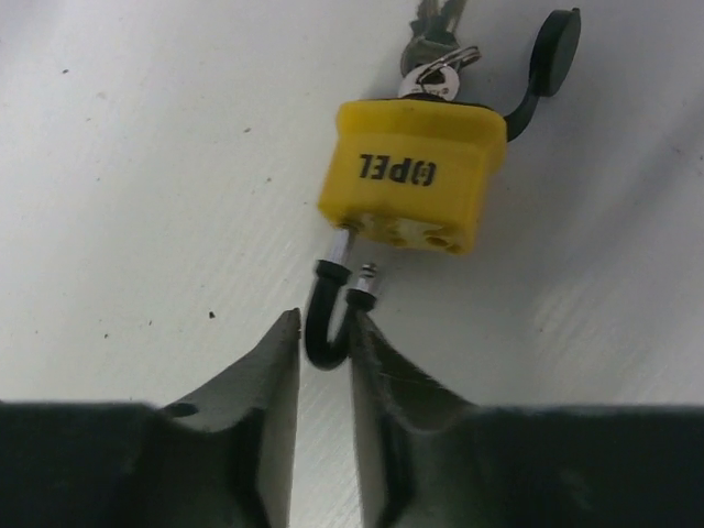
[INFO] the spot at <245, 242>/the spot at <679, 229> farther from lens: The spot at <245, 242>
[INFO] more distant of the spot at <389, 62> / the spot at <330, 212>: The spot at <389, 62>
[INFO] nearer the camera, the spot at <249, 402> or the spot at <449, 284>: The spot at <249, 402>
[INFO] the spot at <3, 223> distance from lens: 8.2 in
